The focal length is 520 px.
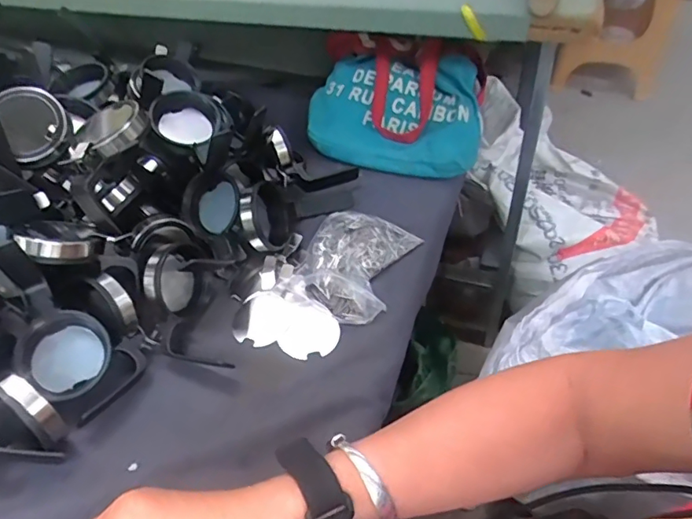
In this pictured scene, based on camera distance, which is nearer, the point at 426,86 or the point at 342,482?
the point at 342,482

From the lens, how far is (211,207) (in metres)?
0.55

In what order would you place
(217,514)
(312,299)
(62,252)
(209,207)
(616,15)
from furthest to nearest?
(616,15), (209,207), (312,299), (62,252), (217,514)

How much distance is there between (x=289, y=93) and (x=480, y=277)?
46.5 centimetres

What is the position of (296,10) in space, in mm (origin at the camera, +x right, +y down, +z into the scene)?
(-55, -280, 585)

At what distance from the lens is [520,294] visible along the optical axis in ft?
3.27

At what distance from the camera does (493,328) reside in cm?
105.5

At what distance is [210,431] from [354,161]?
1.237 feet

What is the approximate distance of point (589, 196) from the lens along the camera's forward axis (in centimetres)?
109.5

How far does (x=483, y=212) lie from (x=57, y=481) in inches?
37.51

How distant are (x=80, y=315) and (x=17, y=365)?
2.24 inches

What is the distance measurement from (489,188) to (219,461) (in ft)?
2.31

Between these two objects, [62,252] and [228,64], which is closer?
[62,252]

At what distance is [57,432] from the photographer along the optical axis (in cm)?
37.1

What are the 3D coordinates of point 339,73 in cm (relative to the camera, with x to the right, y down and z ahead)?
(-0.9, -23.7, 66.5)

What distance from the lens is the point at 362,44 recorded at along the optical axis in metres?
0.66

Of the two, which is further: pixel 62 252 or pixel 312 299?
pixel 312 299

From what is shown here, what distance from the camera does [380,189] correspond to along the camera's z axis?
61.1cm

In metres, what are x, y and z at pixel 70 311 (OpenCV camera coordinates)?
(-0.227, 0.043, 0.424)

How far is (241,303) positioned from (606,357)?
31.4 cm

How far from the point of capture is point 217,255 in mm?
510

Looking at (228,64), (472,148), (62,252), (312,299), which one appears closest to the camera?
(62,252)

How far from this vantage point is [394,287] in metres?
0.50
